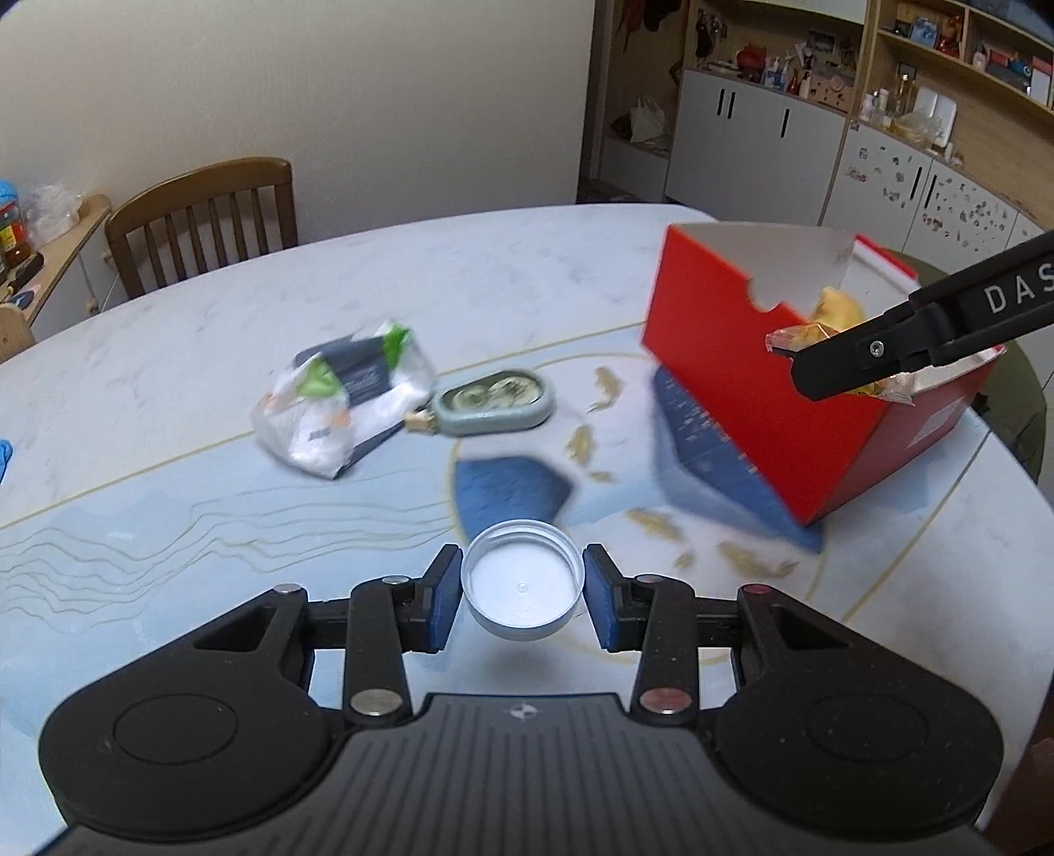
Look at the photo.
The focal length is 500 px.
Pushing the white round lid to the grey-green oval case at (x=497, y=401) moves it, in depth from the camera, farther
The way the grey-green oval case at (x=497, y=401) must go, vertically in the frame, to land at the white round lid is down.
